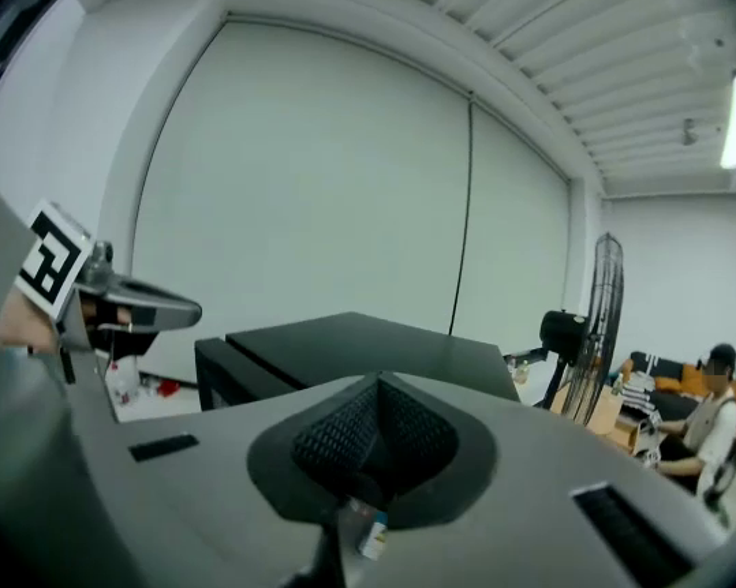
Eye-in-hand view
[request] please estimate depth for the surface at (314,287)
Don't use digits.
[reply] ninety-two centimetres
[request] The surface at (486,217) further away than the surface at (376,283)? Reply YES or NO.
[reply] YES
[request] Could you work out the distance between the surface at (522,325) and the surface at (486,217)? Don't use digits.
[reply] one hundred centimetres
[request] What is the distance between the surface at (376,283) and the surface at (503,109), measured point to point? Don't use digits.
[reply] one hundred seventy-nine centimetres
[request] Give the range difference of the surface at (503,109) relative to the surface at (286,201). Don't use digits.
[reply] twenty-seven centimetres
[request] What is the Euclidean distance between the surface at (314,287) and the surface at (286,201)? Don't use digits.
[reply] forty-one centimetres
